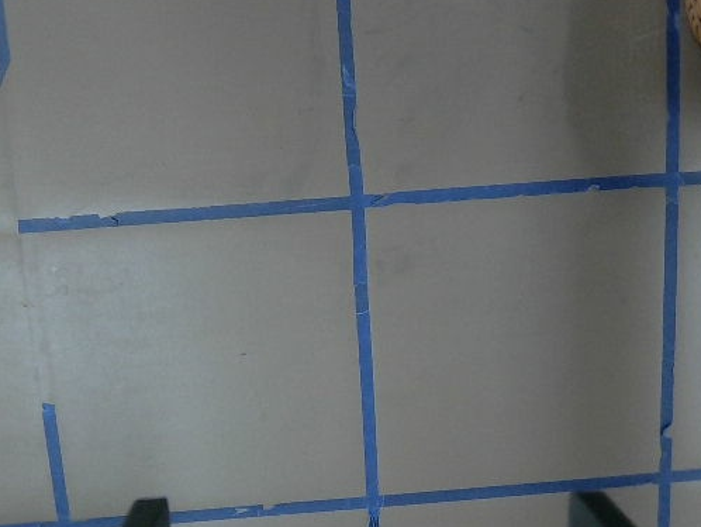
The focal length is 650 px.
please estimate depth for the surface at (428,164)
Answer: 48 cm
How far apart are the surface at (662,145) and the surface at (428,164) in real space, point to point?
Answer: 17 cm
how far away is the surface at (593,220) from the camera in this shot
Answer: 50 cm
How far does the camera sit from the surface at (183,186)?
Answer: 47 cm
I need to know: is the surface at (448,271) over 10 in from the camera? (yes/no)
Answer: yes
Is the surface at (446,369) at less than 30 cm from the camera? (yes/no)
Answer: no
